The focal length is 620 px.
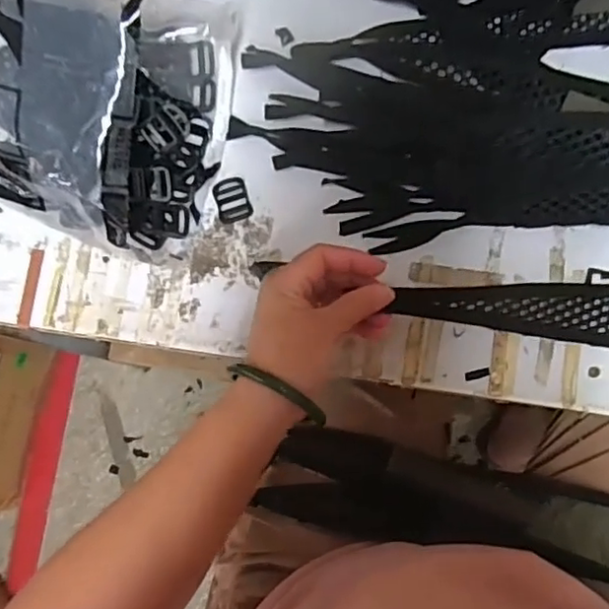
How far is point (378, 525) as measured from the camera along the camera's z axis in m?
0.486

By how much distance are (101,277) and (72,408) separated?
0.819 m

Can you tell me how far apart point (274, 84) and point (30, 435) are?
0.931 metres

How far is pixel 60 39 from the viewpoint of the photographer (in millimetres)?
522

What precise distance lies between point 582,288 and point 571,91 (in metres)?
0.137

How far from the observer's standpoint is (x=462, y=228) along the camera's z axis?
46.7 centimetres

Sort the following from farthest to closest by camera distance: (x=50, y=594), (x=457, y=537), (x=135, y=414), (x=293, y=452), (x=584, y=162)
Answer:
1. (x=135, y=414)
2. (x=293, y=452)
3. (x=457, y=537)
4. (x=584, y=162)
5. (x=50, y=594)

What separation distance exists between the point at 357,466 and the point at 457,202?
0.739 ft

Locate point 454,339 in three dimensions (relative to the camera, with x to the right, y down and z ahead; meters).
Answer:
(0.113, 0.028, 0.450)

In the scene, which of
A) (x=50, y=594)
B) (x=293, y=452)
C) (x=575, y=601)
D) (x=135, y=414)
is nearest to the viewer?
(x=50, y=594)

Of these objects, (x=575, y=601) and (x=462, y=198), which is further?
(x=462, y=198)

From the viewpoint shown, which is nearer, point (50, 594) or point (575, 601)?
point (50, 594)

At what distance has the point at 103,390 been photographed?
1.247 m

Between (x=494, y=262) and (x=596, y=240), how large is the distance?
3.03 inches

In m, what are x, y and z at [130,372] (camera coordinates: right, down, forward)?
(-0.350, 0.145, 1.274)

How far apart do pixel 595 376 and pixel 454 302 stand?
0.385 feet

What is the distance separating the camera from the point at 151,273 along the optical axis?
1.617 ft

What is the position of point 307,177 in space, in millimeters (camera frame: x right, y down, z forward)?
(5, -94, 485)

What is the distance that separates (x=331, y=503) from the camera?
49.8 cm

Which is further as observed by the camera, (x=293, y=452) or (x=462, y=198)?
(x=293, y=452)

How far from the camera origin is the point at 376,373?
1.484ft

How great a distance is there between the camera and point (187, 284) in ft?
1.602

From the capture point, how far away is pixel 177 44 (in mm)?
501
